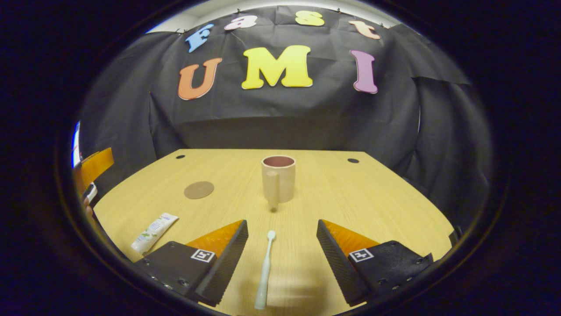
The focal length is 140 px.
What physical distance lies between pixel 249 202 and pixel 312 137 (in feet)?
1.616

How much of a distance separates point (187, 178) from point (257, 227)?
0.332 m

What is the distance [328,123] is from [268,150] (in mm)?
323

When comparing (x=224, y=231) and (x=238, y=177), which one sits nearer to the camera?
(x=224, y=231)

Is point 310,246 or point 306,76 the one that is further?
point 306,76

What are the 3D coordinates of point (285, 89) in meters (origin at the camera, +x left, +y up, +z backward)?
(-0.028, 0.440, -0.584)

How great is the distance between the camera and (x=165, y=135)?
64.1cm

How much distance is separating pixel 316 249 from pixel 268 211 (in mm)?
135

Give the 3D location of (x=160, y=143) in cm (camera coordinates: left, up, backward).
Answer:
(71.9, 19.3, -63.7)

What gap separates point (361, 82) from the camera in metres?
0.512

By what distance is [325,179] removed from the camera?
415 millimetres

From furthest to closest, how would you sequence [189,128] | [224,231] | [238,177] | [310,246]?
[189,128] → [238,177] → [310,246] → [224,231]

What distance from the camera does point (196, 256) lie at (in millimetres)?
63

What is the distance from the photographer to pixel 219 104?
63.7cm

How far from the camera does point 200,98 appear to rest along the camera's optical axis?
0.626 meters

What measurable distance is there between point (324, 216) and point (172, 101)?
39.12 inches

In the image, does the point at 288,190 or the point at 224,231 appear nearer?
the point at 224,231

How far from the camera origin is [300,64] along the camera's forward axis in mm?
518

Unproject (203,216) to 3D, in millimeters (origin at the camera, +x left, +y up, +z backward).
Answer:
(165, -109, -269)

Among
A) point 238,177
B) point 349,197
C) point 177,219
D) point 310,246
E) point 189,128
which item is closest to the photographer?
point 310,246

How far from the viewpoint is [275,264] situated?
174mm

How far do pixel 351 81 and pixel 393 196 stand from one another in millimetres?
628

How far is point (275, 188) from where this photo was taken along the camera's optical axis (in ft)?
0.895
